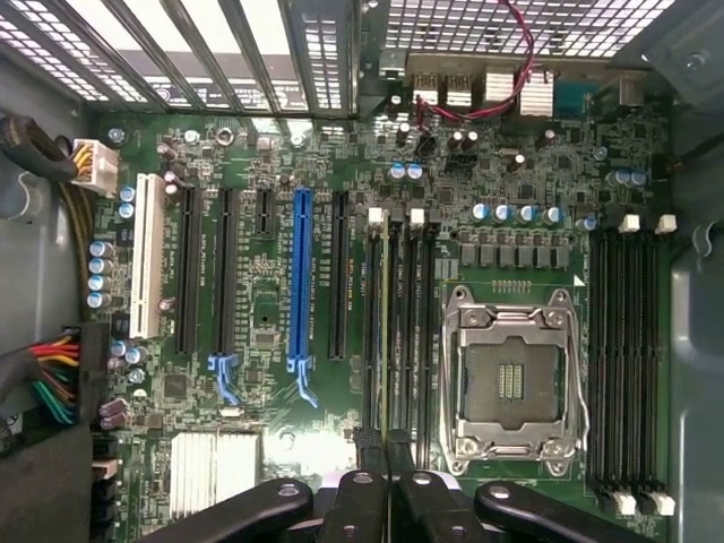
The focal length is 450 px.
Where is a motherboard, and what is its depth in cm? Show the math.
Position in the image: (308, 283)
Edges: (110, 323), (666, 321)
Span in pixels = sqrt((666 - 110)^2 + (323 - 321)^2) = 556 px
True span ≈ 31.3 cm
Depth = focal length * true span / span in pixels = 450 * 31.3 / 556 = 25.3 cm
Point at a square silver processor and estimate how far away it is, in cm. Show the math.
Position in the image: (511, 387)
Edges: (513, 458), (515, 305)
Span in pixels = sqrt((515 - 513)^2 + (458 - 305)^2) = 153 px
True span ≈ 8.4 cm
Depth = focal length * true span / span in pixels = 450 * 8.4 / 153 = 24.7 cm
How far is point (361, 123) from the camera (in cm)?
25.4
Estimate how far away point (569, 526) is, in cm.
8.8
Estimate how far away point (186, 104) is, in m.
0.241
